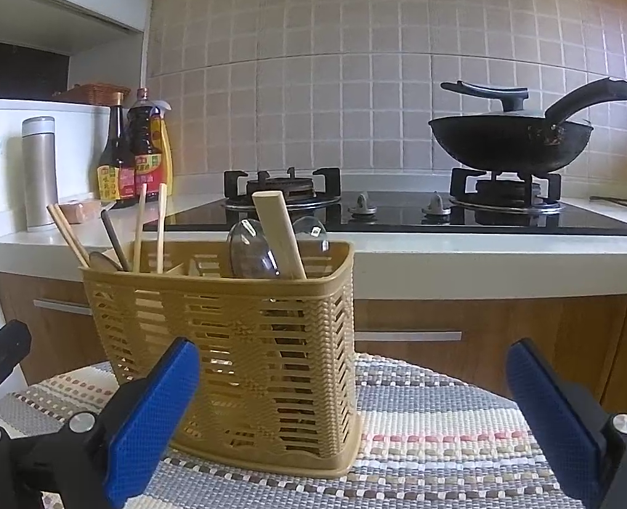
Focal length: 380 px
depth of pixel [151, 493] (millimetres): 205
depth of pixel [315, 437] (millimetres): 214
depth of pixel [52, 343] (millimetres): 504
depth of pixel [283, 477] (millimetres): 223
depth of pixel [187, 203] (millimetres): 782
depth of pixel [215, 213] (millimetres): 590
